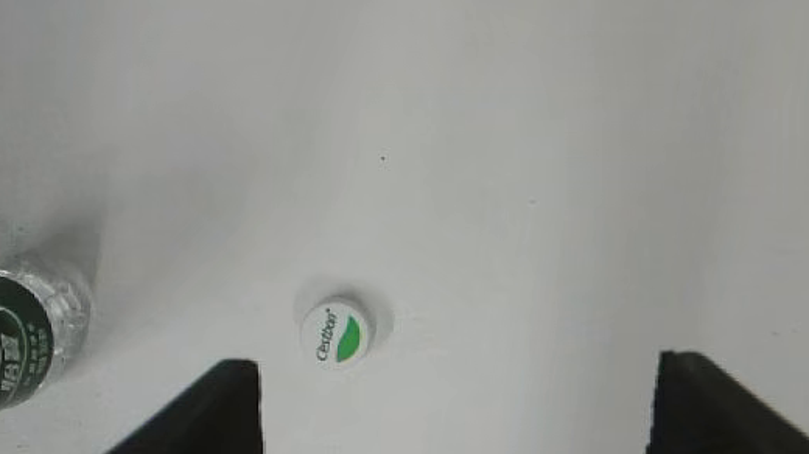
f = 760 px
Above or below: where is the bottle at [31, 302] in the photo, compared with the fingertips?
Above.
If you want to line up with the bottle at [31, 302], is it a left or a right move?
Left.
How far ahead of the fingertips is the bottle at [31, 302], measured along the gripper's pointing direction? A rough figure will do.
19 cm.
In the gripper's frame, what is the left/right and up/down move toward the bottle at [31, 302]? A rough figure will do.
18 cm left, 8 cm down.
